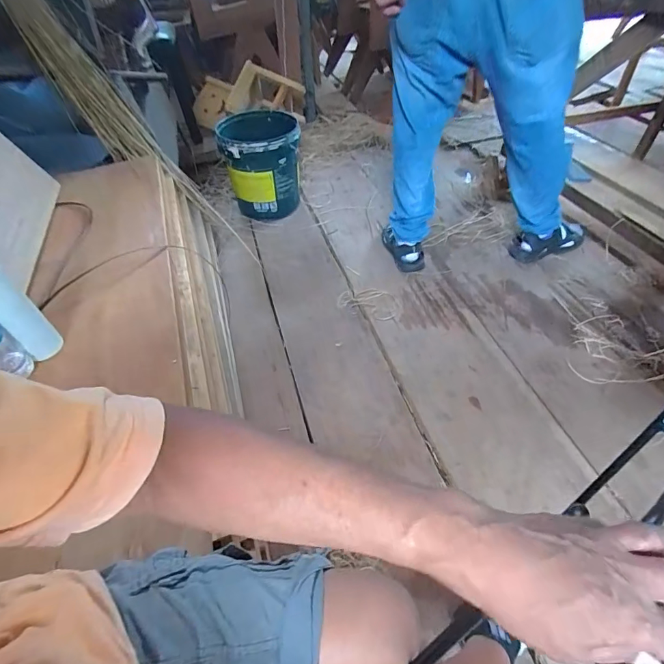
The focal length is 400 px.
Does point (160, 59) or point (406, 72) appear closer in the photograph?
point (406, 72)

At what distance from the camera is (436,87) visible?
105.1 centimetres

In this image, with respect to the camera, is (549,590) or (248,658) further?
(248,658)

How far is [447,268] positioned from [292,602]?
116.4 cm

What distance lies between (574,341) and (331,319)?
69.0 centimetres

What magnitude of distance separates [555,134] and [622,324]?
558mm

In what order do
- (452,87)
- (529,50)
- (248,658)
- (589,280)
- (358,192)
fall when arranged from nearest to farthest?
(248,658)
(529,50)
(452,87)
(589,280)
(358,192)

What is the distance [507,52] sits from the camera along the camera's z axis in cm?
95.3

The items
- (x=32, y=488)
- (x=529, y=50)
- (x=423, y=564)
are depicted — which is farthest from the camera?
(x=529, y=50)

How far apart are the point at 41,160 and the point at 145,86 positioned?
694mm

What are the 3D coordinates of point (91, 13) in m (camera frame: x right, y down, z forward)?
(-0.741, -0.981, 1.229)

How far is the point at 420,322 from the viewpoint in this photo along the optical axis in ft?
3.899

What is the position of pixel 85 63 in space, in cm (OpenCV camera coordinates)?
(-78.0, -85.0, 126.5)

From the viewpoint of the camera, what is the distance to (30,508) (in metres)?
0.213

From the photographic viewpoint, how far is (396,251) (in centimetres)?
135.4

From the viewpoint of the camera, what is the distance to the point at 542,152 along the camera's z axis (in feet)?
3.625

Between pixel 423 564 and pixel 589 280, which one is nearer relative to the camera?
pixel 423 564

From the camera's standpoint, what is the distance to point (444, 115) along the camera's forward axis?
1.156m

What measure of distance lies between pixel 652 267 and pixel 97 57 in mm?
1844

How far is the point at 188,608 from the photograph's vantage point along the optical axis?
0.371 m

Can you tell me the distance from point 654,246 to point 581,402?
1.475 feet

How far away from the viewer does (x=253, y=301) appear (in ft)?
4.437

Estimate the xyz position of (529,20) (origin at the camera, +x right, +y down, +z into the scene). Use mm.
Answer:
(443, -699, 897)
